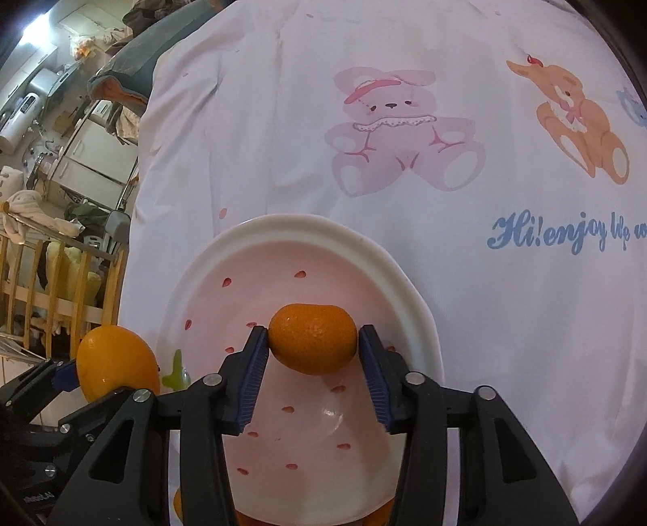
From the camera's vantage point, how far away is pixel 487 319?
0.098 metres

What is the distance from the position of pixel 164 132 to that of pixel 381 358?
38.8 cm

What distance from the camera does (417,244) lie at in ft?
0.404

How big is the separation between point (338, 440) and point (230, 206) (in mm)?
188

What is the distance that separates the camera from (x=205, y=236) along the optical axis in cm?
19.7

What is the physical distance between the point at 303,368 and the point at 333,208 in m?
0.097

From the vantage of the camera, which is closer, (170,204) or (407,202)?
(407,202)

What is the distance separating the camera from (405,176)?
136 mm

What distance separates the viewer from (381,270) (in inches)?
4.64

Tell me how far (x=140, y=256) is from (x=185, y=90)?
271 mm

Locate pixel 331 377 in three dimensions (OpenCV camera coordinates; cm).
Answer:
(1.0, 6.2, 13.4)

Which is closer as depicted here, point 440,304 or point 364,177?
point 440,304

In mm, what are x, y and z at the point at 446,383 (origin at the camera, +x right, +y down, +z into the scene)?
(65, 56, 100)

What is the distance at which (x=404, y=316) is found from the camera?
10.9 cm

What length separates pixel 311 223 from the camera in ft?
0.462

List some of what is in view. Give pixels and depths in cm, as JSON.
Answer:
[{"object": "large orange", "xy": [115, 360], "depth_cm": 9.3}, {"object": "small mandarin", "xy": [313, 338], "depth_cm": 10.5}, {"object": "bowl", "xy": [307, 225], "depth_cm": 14.2}]

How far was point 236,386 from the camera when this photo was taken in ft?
0.252

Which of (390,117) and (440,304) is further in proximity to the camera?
(390,117)
